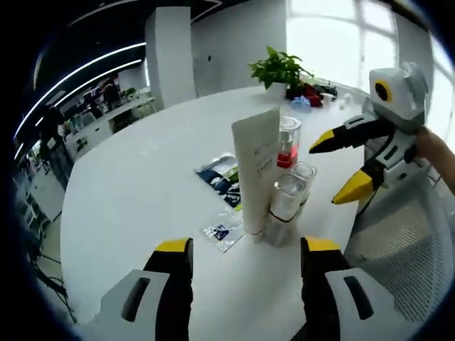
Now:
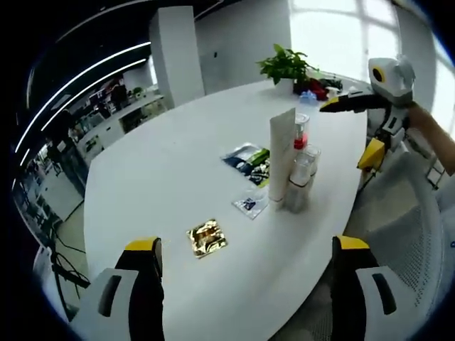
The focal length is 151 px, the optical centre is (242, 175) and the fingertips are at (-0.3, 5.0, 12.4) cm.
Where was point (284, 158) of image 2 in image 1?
[260, 181]
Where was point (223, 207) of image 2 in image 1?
[190, 233]
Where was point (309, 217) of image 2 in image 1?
[296, 250]
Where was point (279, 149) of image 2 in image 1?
[251, 169]
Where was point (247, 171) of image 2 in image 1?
[222, 189]
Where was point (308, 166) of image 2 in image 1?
[297, 195]
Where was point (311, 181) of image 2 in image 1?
[300, 211]
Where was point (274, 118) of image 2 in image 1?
[239, 123]
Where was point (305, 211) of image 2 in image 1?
[290, 244]
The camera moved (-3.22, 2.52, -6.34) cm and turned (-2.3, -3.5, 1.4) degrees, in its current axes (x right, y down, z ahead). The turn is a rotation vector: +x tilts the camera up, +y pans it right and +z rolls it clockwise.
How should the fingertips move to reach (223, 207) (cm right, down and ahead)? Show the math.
In image 1: (190, 233)
Lens distortion: too large to triangulate
Depth by eye ≈ 30.1 cm
Right of the camera ≈ -3.9 cm
Down from the camera ≈ 6.7 cm
From the fingertips = (right, down, depth) − fingertips = (-3.9, 6.7, 30.1) − (-0.3, 5.0, 12.4) = (-3.6, 1.7, 17.7) cm
If I closed now, would that point be between the fingertips? no
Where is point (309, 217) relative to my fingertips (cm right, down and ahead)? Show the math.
In image 1: (296, 250)
Lens distortion: too large to triangulate
Depth by eye ≈ 26.2 cm
Right of the camera ≈ 12.9 cm
Down from the camera ≈ 8.2 cm
From the fingertips = (right, down, depth) − fingertips = (12.9, 8.2, 26.2) − (-0.3, 5.0, 12.4) = (13.2, 3.2, 13.8) cm
If I closed now, would that point be between the fingertips? no
